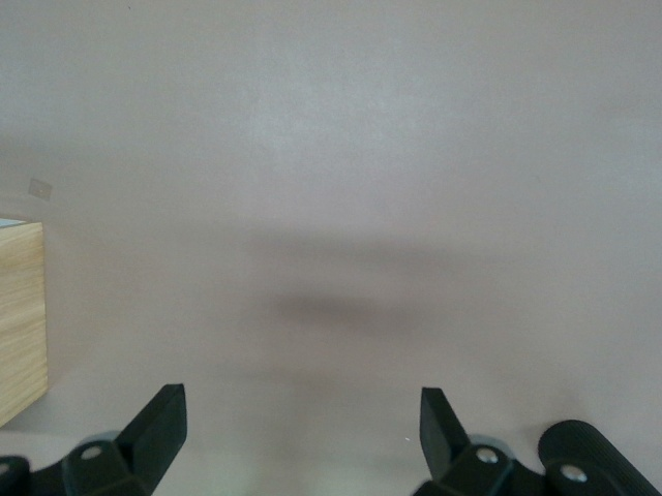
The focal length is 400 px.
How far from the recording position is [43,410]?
593 mm

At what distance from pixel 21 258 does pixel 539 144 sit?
0.670m

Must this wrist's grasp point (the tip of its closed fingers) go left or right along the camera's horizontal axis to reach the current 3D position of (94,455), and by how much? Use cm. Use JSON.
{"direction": "left", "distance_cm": 5.1}

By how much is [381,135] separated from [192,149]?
0.240 meters

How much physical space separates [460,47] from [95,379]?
67.0cm

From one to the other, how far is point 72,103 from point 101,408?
43.1 cm

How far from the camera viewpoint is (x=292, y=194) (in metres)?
0.517

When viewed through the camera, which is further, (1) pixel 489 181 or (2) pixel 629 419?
(2) pixel 629 419

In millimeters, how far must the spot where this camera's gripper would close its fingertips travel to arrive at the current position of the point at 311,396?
437

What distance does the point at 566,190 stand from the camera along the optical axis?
50.6 centimetres

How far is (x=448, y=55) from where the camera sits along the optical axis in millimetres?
479

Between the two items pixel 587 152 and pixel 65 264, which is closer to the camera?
pixel 587 152

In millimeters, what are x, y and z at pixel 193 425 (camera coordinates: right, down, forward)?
(-207, 261, 589)

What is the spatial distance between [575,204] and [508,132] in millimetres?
128

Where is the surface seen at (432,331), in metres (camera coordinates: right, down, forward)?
(0.136, 0.112, 0.548)

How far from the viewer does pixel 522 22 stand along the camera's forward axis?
47.0 centimetres

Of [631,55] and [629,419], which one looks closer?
[631,55]

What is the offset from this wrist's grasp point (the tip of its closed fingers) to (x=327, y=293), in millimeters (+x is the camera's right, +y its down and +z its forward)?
(2, 0, 378)

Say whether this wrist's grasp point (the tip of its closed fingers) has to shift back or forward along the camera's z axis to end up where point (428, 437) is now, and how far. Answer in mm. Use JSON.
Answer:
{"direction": "back", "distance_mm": 24}

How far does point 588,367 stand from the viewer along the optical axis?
0.551 metres

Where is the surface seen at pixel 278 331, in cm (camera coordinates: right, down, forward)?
(-7.6, 11.3, 55.4)

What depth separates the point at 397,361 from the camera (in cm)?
55.8

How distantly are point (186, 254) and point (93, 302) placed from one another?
0.154m

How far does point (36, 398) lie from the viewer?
56.4cm

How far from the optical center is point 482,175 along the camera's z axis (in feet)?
1.657
